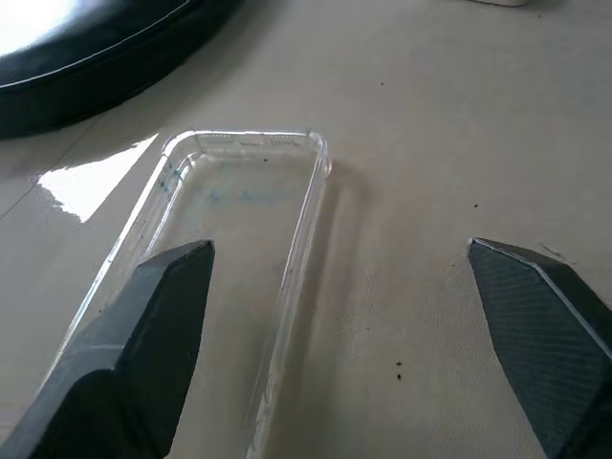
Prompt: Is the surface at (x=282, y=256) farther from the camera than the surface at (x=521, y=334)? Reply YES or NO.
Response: YES

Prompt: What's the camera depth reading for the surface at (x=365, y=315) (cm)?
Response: 9.7

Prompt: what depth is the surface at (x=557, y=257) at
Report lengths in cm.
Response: 9.5

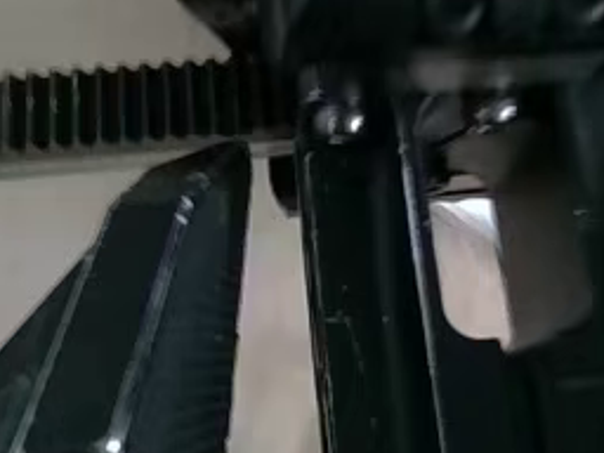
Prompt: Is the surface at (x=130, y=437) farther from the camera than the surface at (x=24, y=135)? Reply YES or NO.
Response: NO

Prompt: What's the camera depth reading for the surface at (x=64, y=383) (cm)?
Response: 6.6

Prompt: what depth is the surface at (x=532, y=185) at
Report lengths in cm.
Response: 9.5

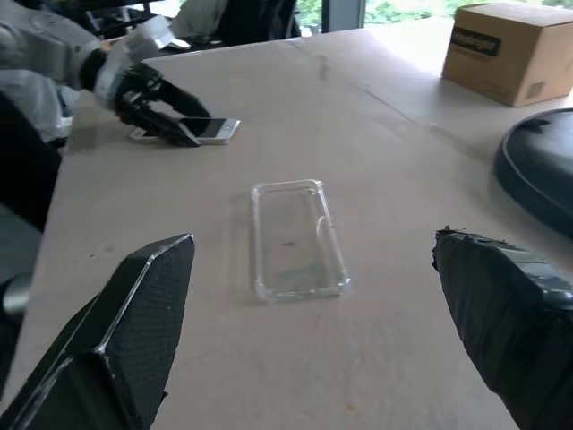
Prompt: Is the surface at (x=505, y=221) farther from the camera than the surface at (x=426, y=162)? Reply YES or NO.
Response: NO

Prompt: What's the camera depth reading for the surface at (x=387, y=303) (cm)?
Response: 22.4

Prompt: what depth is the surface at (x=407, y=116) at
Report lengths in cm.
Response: 42.9

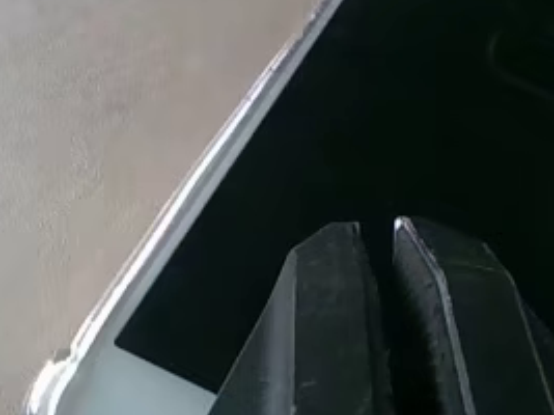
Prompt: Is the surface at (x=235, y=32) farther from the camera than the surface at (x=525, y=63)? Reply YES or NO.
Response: YES

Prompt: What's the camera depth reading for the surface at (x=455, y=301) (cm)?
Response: 7.4

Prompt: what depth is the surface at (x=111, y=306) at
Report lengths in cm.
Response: 10.8

